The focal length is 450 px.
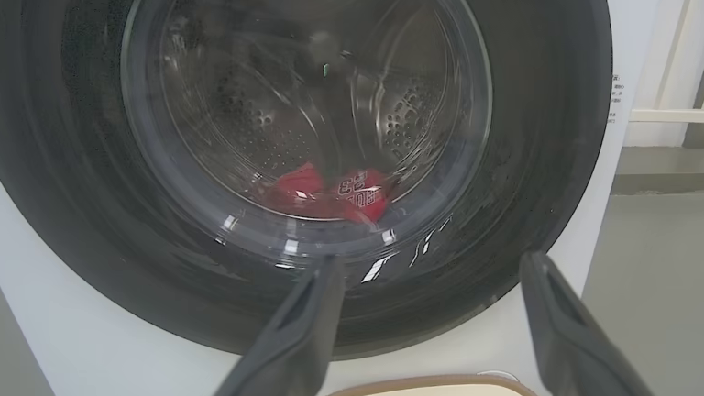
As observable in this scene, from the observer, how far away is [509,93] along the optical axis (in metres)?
0.376

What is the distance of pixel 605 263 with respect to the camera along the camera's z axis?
100.5cm

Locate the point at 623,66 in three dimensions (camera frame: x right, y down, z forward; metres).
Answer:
(0.256, -0.126, 0.390)

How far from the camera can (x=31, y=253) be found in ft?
1.492

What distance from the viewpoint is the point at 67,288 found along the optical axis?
0.473 meters

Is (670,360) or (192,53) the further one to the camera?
(670,360)

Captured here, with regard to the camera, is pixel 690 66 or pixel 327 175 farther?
pixel 690 66

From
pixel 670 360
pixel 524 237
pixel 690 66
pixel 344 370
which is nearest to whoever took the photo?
pixel 524 237

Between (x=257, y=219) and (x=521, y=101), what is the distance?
11.75 inches

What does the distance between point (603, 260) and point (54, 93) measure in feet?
3.555

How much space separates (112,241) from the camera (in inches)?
16.35

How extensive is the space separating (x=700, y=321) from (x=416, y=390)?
0.693 m

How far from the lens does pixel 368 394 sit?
0.542 metres

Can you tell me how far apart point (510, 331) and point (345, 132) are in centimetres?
31.6

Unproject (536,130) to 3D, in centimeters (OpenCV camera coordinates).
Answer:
(16.5, -6.1, 38.1)

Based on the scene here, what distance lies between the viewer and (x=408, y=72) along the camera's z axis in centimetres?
44.2

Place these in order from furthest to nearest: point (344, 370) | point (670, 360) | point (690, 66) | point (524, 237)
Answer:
point (690, 66) > point (670, 360) > point (344, 370) > point (524, 237)

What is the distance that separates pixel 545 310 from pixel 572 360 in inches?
0.50

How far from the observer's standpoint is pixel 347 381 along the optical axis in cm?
54.7

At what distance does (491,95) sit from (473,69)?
3.4 centimetres

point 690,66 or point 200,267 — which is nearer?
point 200,267

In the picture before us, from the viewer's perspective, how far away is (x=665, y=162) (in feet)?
4.706

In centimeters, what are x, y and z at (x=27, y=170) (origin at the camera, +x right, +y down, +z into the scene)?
(-24.0, -2.0, 37.5)
